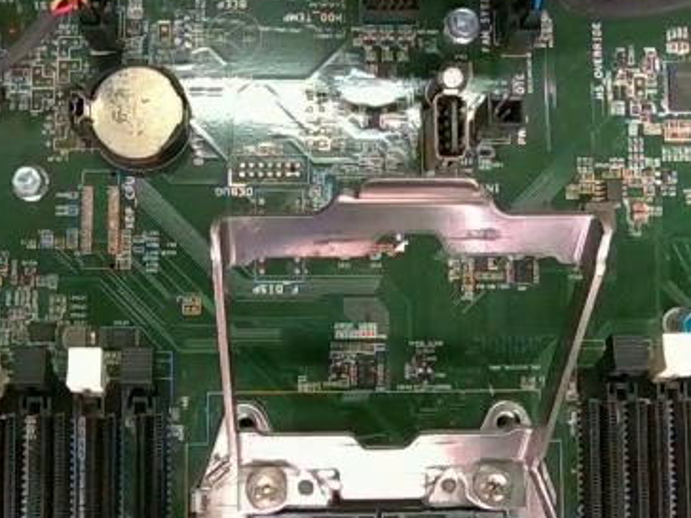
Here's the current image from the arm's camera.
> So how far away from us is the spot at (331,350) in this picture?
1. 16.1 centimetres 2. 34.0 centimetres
1. 16.1 centimetres
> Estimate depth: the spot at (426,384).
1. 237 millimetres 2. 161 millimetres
2. 161 millimetres
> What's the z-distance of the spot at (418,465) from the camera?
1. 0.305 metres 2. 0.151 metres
2. 0.151 metres
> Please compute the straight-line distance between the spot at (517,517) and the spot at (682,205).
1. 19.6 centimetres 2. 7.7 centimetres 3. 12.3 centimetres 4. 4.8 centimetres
2. 7.7 centimetres
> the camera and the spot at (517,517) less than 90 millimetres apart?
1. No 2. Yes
1. No
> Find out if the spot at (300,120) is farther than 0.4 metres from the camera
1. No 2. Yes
1. No
